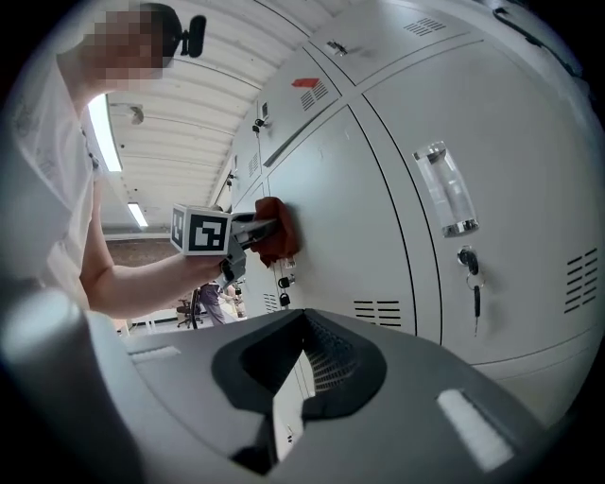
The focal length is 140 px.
- What is the true 3D distance from the spot at 406,238 to the spot at 312,207 (cm)? No need to be exact.
- 16 centimetres.
- Which sits closer to the camera, the spot at 282,222 or the spot at 377,172, in this frame?
- The spot at 377,172.
- Find the depth of the spot at 421,267. (in cm) No need to be exact.
- 14 centimetres.
